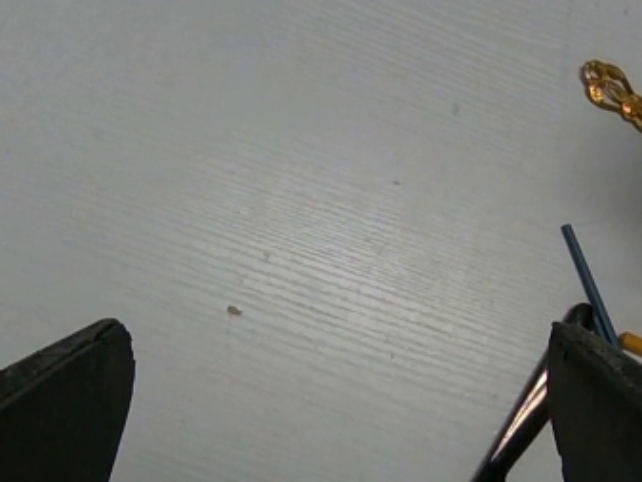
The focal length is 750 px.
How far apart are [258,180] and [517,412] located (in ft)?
0.553

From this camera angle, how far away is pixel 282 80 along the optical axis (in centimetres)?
38.1

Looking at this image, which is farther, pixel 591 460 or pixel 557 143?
pixel 557 143

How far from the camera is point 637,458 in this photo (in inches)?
3.76

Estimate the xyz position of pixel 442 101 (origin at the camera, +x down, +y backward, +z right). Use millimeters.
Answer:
(-72, -387, 64)

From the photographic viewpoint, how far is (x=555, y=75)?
39.7 cm

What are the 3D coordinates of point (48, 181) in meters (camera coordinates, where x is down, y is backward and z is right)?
(-0.028, -0.358, -0.127)

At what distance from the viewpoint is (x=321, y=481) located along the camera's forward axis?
34.0 cm

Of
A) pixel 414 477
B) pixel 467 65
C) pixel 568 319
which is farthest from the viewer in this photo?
pixel 467 65

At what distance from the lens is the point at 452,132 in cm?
38.4

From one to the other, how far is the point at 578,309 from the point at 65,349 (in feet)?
0.975

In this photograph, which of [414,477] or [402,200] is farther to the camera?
[402,200]

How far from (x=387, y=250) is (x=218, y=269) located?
8.2cm

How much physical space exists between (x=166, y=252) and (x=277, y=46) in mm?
119

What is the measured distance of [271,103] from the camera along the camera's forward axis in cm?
37.8

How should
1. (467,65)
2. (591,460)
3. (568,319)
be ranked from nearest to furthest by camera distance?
(591,460), (568,319), (467,65)

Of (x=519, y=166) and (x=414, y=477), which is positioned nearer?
(x=414, y=477)

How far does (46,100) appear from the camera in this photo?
1.202 feet

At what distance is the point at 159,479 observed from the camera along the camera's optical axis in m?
0.333

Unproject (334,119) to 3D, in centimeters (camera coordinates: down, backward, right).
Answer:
(-6.1, -37.9, 0.7)

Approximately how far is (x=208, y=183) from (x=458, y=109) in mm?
134

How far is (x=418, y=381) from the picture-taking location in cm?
35.4

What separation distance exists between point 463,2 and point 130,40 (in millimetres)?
175
